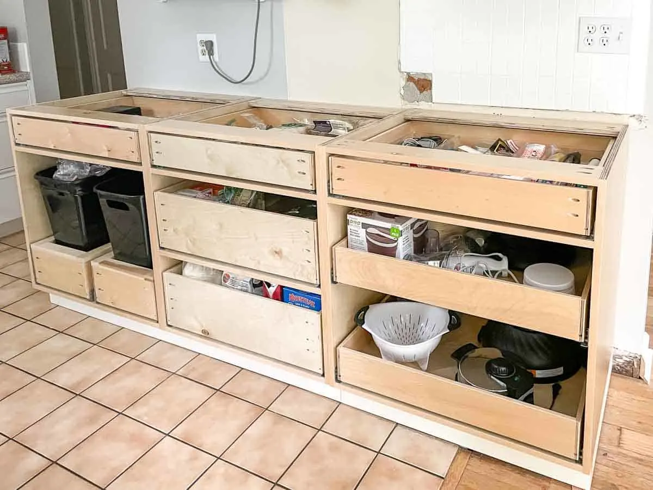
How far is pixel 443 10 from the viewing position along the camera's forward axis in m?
2.09

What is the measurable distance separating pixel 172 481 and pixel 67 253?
1207 millimetres

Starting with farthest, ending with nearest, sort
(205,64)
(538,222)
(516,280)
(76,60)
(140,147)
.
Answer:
(76,60) → (205,64) → (140,147) → (516,280) → (538,222)

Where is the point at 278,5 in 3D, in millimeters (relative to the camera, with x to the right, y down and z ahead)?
(-179, -890, 2463)

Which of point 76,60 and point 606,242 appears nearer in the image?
point 606,242

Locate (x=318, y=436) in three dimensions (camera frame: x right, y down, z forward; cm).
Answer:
(-2, 56, 192)

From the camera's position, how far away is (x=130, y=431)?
6.47 feet

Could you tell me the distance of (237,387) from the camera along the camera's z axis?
2.18 m

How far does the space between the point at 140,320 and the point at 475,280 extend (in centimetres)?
134

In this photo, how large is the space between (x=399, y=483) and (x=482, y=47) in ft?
4.29

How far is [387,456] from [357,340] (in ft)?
1.23

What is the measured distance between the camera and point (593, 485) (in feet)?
5.58

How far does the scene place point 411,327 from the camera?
2092mm

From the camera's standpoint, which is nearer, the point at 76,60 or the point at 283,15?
the point at 283,15

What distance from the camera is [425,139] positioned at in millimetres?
2041

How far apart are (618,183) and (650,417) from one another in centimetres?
73

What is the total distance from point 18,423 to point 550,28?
6.50 feet

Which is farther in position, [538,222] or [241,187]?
[241,187]

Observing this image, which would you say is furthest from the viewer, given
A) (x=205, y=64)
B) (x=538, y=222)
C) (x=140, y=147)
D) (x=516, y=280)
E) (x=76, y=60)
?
(x=76, y=60)

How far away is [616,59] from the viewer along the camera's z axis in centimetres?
188

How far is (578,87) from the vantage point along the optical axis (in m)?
1.95

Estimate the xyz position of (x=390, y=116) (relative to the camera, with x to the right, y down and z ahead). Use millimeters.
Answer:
(209, -415, 2146)

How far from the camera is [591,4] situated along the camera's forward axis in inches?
73.2
